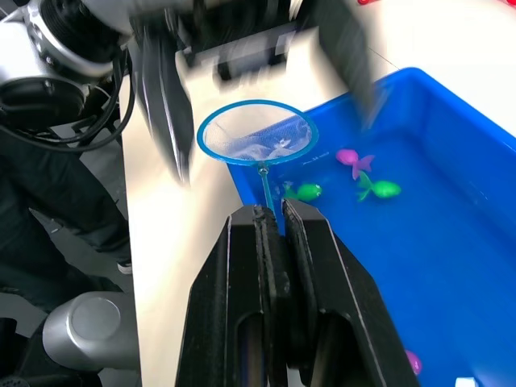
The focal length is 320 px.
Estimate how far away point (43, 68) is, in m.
0.23
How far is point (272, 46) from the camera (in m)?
0.14
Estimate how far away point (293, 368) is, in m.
0.06
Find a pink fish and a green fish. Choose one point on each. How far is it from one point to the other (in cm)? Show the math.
Pink fish: at (347, 156), depth ≈ 30.4 cm
Green fish: at (384, 189), depth ≈ 28.1 cm
Difference across the image ≈ 4.1 cm
Depth difference = 30.4 − 28.1 = 2.3 cm
Distance = √(difference across the image² + depth difference²) = √(4.1² + 2.3²) = 4.7 cm
